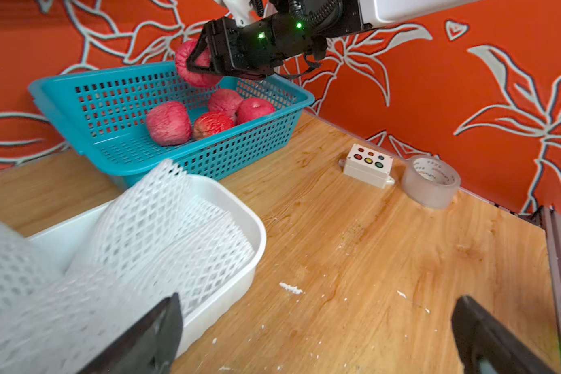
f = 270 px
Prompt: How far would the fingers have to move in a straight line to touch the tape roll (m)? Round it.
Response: 0.42

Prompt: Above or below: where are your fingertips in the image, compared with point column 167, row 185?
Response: Below

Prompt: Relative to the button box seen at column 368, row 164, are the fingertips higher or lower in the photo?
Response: Lower

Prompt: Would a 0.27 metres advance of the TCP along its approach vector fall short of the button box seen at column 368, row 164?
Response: Yes

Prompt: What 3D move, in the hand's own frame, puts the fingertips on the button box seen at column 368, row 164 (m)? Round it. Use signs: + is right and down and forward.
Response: 0.09, 0.15, 0.38

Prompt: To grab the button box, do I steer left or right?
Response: right

